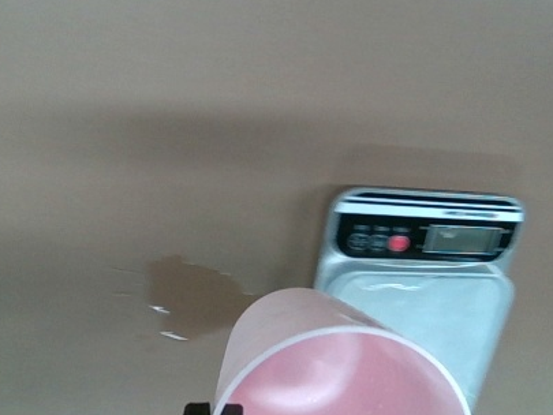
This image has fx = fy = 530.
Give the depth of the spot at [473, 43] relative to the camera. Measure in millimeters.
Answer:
354 mm
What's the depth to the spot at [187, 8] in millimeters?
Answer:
306 mm
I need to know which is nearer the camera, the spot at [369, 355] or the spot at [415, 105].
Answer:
the spot at [369, 355]
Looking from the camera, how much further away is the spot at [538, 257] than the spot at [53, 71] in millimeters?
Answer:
135 mm
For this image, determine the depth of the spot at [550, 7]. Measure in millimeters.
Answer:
357 mm
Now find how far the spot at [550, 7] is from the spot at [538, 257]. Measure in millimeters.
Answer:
189 mm
